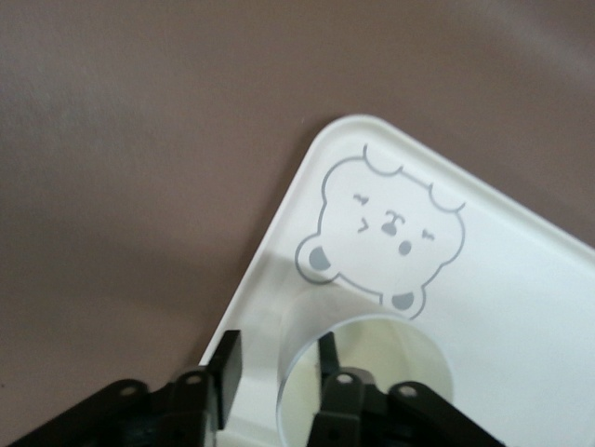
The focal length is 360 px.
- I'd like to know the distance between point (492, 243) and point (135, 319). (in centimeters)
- 23.1 cm.
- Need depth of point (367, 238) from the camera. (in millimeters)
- 225 mm.
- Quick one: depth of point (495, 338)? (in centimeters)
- 24.8 cm.
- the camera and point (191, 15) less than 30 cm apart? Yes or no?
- Yes.
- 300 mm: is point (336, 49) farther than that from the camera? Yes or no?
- No.
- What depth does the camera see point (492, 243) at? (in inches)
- 9.4 in.
